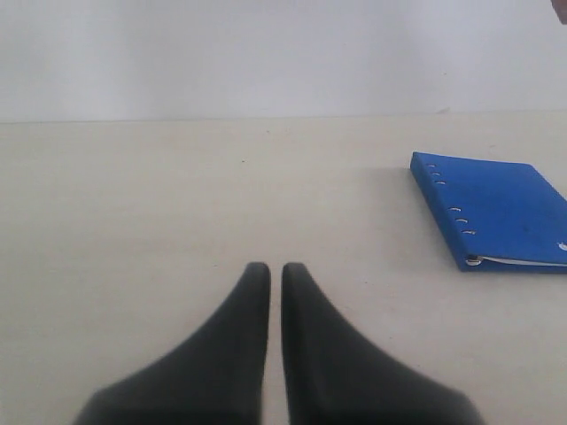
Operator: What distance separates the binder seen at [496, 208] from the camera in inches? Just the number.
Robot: 18
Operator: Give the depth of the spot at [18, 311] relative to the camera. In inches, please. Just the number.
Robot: 14
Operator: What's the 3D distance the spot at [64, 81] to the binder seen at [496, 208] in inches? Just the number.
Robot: 23
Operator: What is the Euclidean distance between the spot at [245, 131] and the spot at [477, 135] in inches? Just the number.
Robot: 14
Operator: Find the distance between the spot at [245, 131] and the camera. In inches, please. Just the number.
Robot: 26
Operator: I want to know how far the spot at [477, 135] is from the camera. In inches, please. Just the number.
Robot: 26
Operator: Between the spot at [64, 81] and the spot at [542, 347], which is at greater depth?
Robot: spot at [64, 81]
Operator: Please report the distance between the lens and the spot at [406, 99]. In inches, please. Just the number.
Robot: 28
